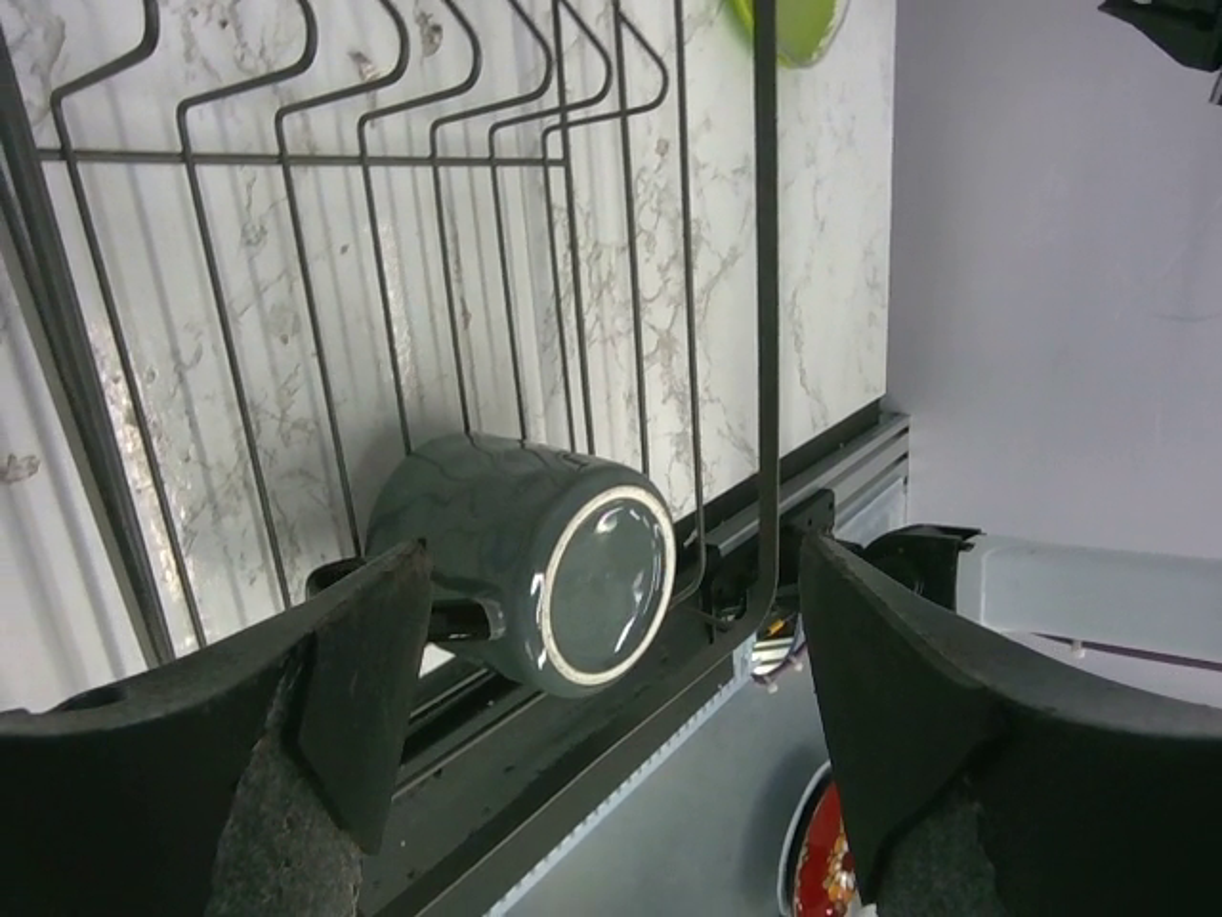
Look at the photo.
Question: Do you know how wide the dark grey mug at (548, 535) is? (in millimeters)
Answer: The dark grey mug at (548, 535): about 77 millimeters.

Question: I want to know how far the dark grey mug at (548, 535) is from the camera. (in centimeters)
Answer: Close to 23.8 centimeters.

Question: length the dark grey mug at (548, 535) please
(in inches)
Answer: I'd guess 4.6 inches.

